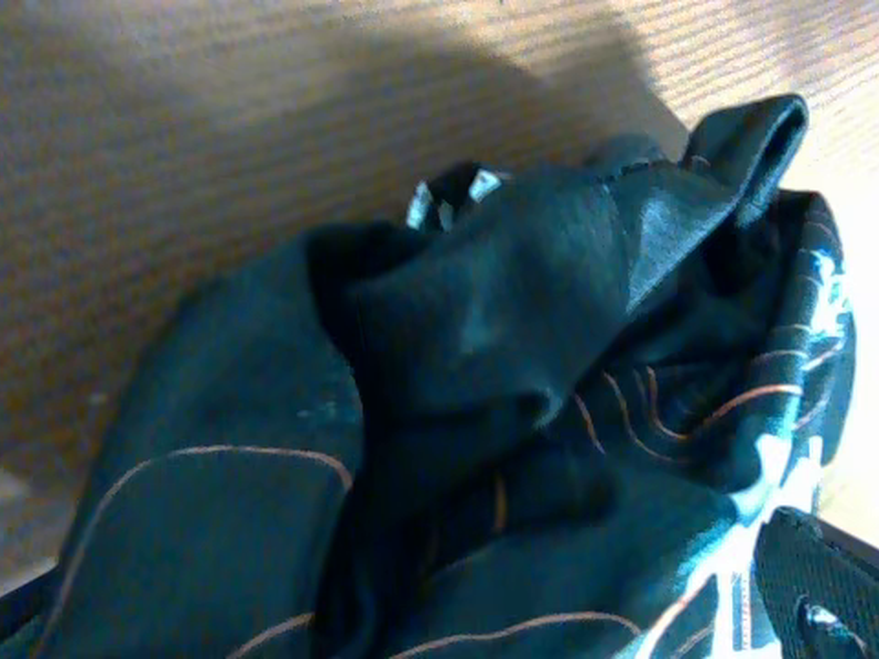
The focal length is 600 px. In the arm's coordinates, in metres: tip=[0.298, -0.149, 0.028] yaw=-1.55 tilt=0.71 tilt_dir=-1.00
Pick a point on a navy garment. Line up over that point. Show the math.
Navy garment: at (475, 423)
Spot straight below the gripper: (471, 541)
Gap right in the image ≈ 0.001 m
Gap up in the image ≈ 0.019 m
Image right, in the arm's axes = (cos(yaw), sin(yaw)) = (cos(-1.55), sin(-1.55)) = (0.021, -1.000)
Image up, in the arm's axes = (-sin(yaw), cos(yaw)) = (1.000, 0.021)
Move = gap right * image right + gap up * image up = 0.001 * (0.021, -1.000) + 0.019 * (1.000, 0.021) = (0.019, -0.001) m
Target = tip + move = (0.298, -0.149) + (0.019, -0.001) = (0.317, -0.150) m
Distance to move = sqrt(0.019^2 + (-0.001)^2) = 0.019 m
Lined up already (within 0.02 m)? 0.019 < 0.02, so yes
